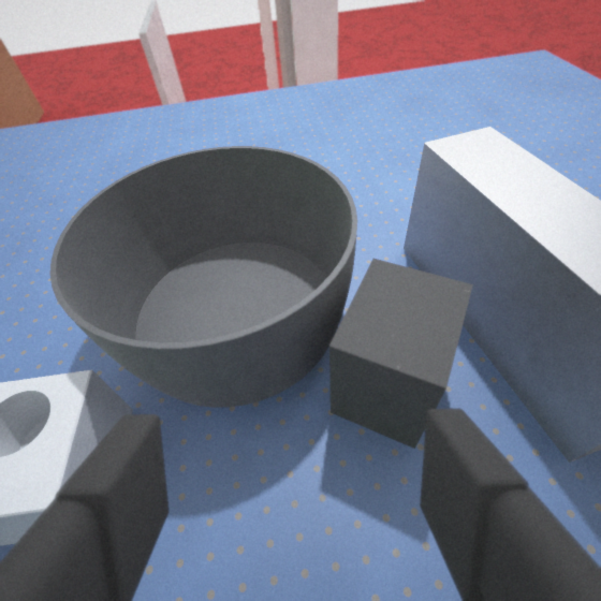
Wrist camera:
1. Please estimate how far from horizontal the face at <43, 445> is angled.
0 degrees
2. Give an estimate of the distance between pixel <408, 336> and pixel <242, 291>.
104 millimetres
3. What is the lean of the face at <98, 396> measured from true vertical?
0 degrees
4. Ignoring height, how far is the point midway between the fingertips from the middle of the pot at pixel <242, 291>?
95 millimetres
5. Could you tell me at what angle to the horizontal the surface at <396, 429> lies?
90 degrees
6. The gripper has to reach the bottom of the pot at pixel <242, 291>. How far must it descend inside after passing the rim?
55 millimetres
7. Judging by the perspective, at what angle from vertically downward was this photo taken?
40 degrees
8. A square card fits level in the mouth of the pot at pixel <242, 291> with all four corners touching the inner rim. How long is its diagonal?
111 millimetres
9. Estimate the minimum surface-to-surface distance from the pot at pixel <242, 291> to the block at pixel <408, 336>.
6 millimetres
